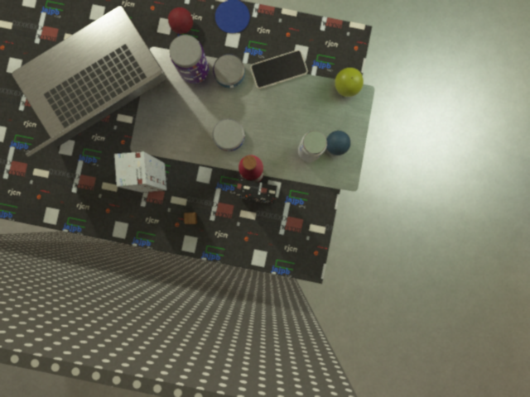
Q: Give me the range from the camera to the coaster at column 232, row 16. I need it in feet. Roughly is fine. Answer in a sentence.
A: It's roughly 4 ft from the lens.
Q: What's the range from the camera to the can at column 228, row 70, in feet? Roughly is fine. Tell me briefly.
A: Depth: 4 ft.
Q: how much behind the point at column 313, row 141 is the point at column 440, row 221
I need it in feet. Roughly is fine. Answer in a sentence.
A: The point at column 440, row 221 is farther by 3 ft.
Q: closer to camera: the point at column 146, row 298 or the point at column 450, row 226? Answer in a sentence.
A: The point at column 146, row 298 is closer.
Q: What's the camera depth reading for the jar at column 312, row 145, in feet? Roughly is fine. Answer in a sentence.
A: The jar at column 312, row 145 sits about 4 ft away.
